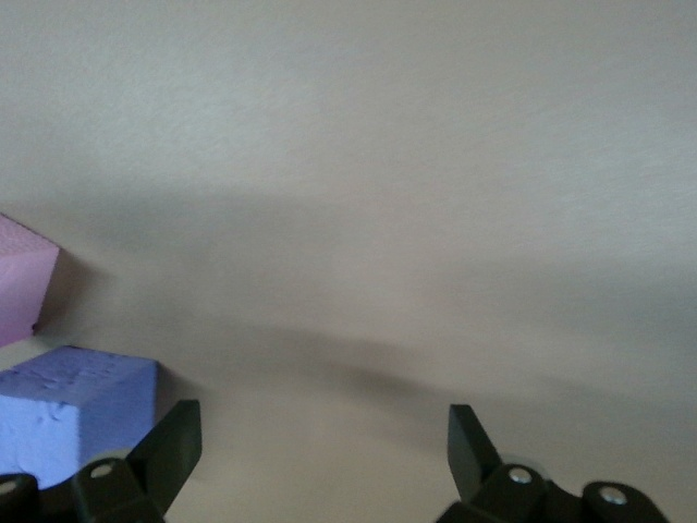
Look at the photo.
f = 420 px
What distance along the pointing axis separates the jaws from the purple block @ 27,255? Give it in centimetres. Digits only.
7.0
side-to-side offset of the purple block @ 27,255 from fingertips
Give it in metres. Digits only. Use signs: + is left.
0.167
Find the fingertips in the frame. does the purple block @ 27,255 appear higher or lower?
higher
